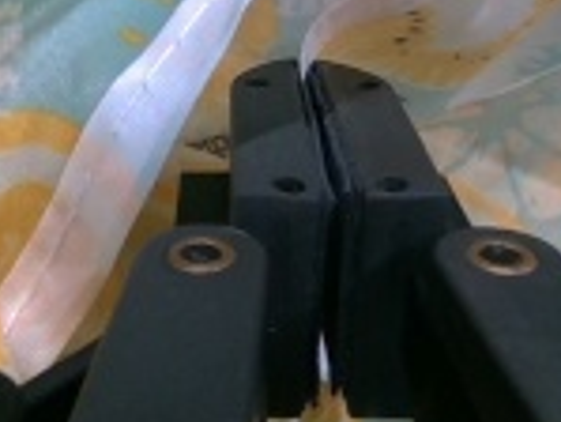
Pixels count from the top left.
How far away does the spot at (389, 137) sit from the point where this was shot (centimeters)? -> Roughly 9.5 cm
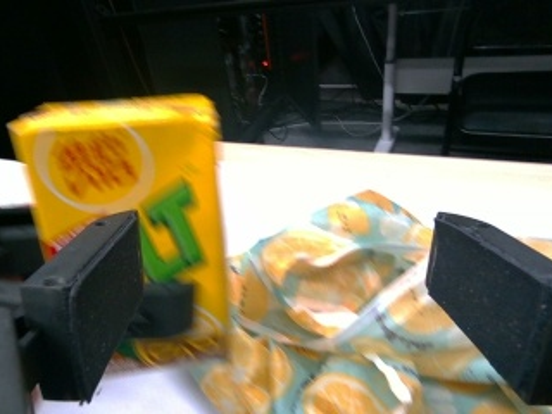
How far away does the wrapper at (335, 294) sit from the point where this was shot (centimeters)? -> Roughly 21.6 cm
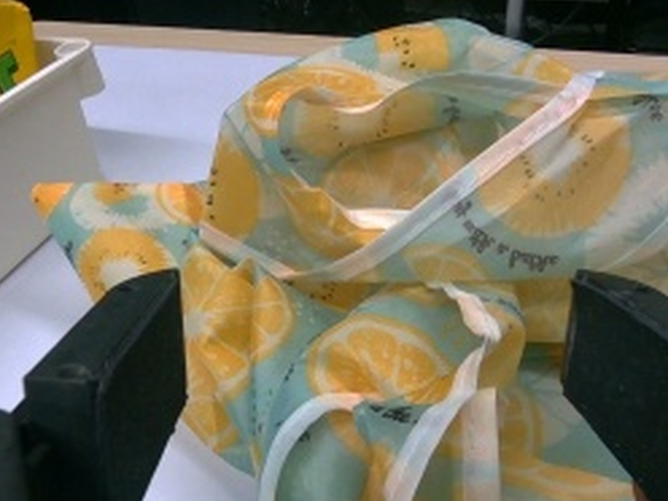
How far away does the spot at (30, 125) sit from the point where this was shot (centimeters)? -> Roughly 28.5 cm
